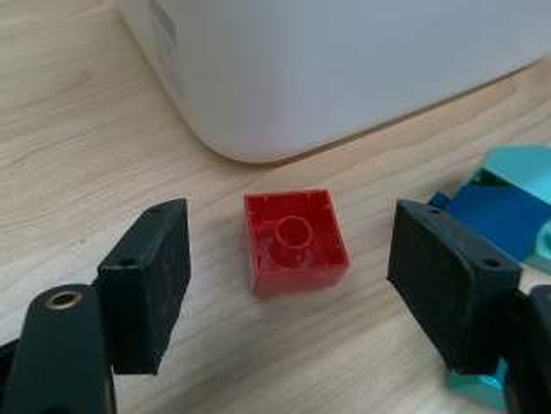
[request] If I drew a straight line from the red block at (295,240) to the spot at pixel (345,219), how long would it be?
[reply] 1.3 in.
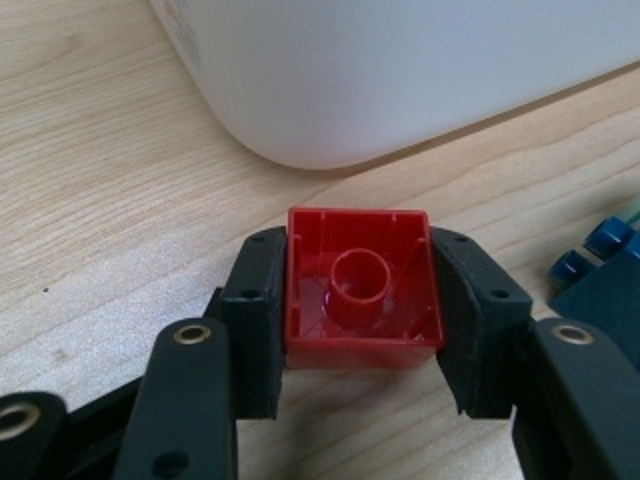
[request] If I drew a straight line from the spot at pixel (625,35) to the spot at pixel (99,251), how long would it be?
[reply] 6.6 in.
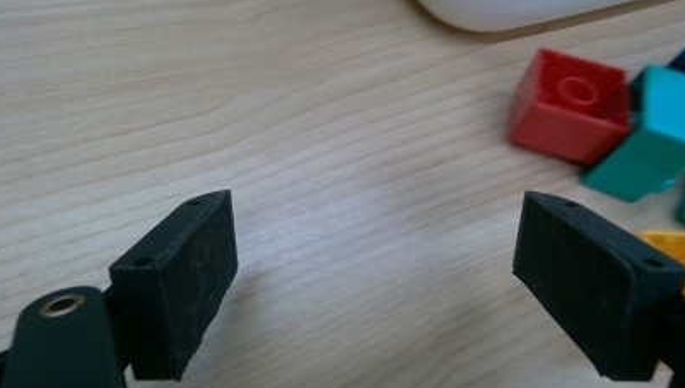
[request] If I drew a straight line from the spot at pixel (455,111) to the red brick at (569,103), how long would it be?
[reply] 1.5 in.
